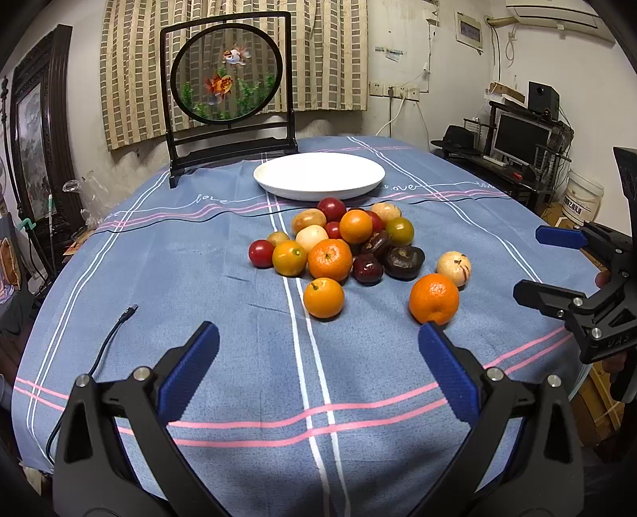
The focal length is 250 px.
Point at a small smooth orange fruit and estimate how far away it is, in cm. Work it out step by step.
Pixel: (323, 297)
Endpoints: (303, 298), (344, 298)
Span in pixels = 344 - 303 = 41 px
Physical span ~ 3.4 cm
Distance from the camera = focal length * physical span / span in pixels = 250 * 3.4 / 41 = 20.7 cm
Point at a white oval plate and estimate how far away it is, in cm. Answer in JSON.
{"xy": [306, 176], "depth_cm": 49.7}
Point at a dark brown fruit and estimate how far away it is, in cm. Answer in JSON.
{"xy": [403, 263], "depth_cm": 24.5}
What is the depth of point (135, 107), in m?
0.817
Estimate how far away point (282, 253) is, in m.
0.241
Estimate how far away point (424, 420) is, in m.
0.119
